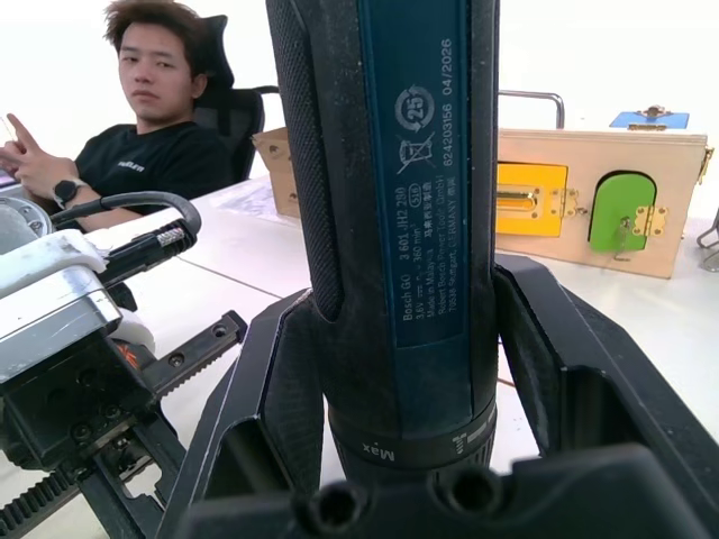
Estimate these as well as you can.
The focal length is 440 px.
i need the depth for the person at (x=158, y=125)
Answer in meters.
1.020
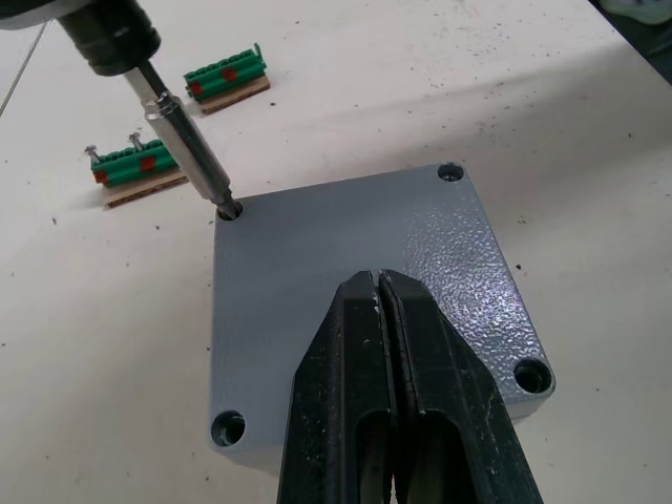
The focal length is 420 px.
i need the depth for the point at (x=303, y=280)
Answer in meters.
0.107
